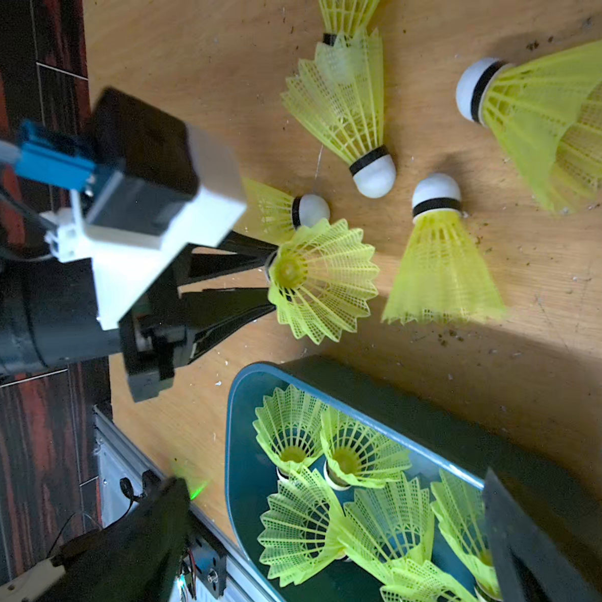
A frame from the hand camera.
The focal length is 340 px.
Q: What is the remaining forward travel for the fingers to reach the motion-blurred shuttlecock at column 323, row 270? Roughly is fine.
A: approximately 0.13 meters
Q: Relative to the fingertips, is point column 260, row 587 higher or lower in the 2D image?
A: lower
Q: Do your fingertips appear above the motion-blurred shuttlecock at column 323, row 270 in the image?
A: no
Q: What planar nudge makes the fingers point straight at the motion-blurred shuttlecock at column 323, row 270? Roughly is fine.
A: 0.00 meters to the left and 0.01 meters up
